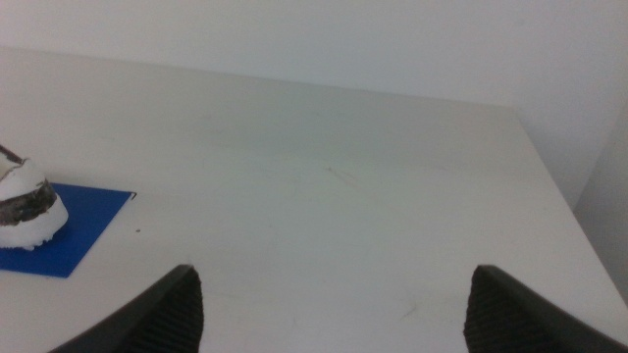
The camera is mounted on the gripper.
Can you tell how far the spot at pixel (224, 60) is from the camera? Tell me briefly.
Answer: 0.635 meters, roughly.
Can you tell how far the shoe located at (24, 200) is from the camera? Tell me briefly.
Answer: 0.311 meters, roughly.
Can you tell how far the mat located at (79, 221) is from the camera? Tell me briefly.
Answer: 0.352 meters, roughly.
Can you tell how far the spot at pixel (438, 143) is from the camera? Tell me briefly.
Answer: 0.506 meters, roughly.
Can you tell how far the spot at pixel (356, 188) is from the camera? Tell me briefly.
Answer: 0.414 meters, roughly.
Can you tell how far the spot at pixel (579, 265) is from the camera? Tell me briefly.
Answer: 0.344 meters, roughly.
